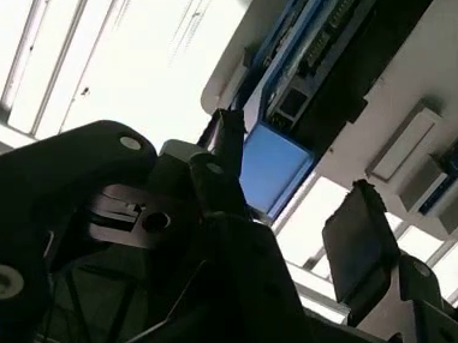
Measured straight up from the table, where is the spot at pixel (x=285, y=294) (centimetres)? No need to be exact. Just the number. 24
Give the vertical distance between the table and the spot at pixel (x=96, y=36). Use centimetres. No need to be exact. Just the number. 0
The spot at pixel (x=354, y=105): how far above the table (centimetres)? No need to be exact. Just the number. 16
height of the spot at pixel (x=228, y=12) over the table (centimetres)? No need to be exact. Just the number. 0
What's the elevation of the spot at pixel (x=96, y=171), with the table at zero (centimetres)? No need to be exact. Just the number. 22
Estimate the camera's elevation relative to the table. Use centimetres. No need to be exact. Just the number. 30
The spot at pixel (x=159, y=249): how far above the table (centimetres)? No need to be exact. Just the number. 21
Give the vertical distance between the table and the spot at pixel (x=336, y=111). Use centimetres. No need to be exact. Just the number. 16
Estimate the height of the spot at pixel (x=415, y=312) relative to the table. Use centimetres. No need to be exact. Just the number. 22
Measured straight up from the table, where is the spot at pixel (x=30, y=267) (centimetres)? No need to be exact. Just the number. 24
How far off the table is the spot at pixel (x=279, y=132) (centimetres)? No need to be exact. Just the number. 16
